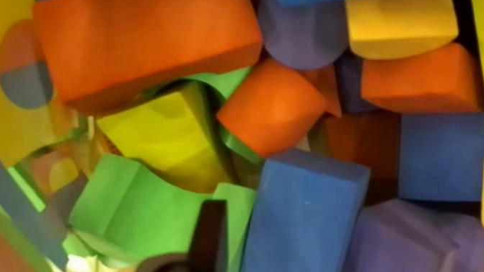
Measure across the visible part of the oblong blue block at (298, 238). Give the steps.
Actual span: about 3.9 cm
Endpoints: (250, 225), (346, 252)
Apparent span = sqrt((346 - 250)^2 + (252 - 225)^2) = 100 px
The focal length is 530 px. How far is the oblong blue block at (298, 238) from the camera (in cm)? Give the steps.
Depth = focal length * actual span / apparent span = 530 * 3.9 / 100 = 20.7 cm
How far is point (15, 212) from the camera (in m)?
0.184
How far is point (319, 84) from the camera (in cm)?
23.4
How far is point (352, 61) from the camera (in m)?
0.237
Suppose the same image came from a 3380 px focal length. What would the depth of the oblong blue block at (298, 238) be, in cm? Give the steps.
Depth = focal length * actual span / apparent span = 3380 * 3.9 / 100 = 131.8 cm
